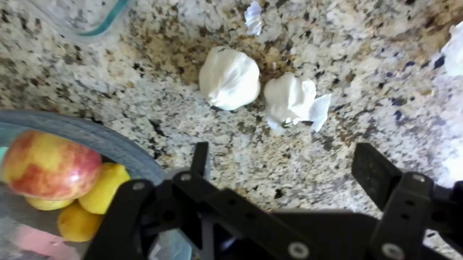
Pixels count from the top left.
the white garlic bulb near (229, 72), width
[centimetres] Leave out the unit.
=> 6.0
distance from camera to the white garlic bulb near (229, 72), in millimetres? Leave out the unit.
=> 235
